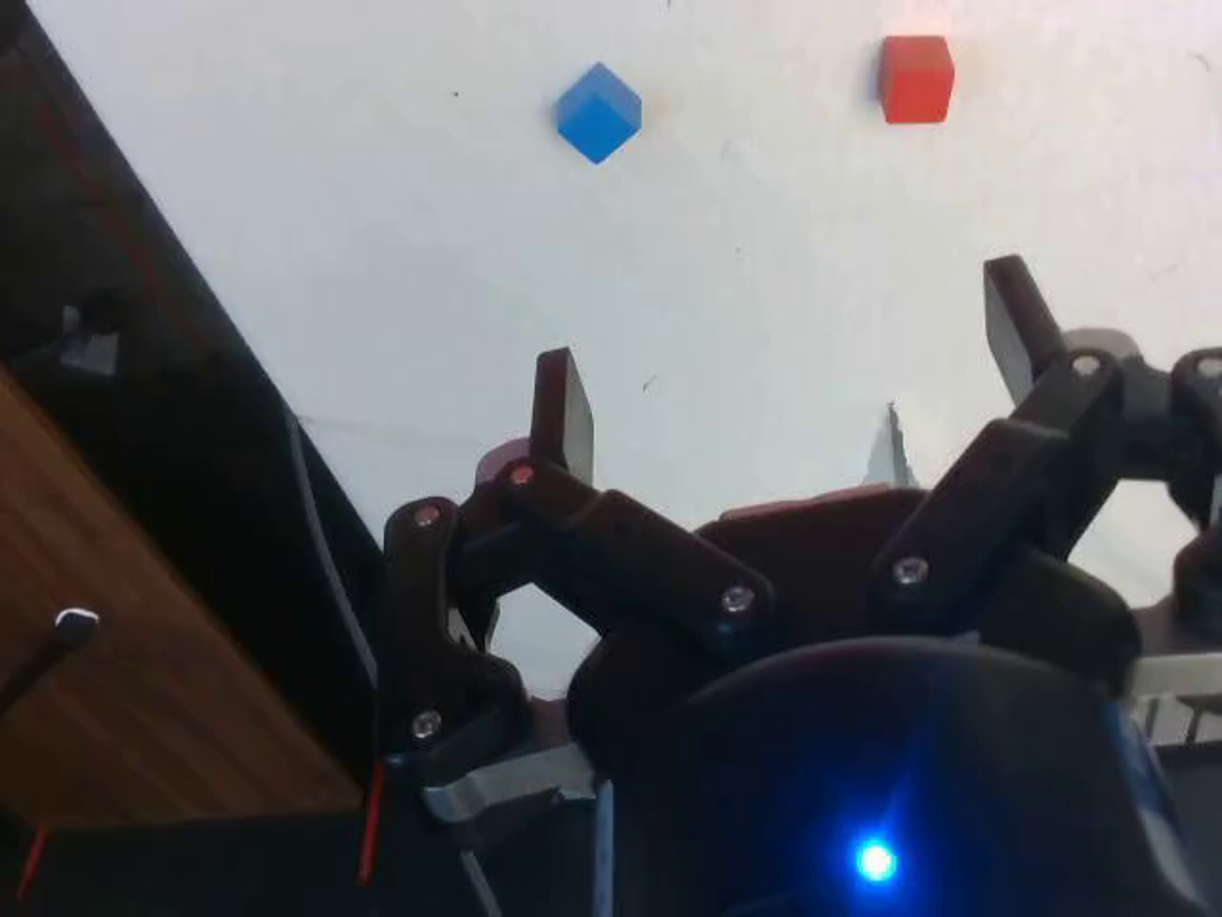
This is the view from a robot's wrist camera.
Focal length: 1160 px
To fit around the small blue cube at pixel <600, 109>, the fingers should spread 0.039 metres.
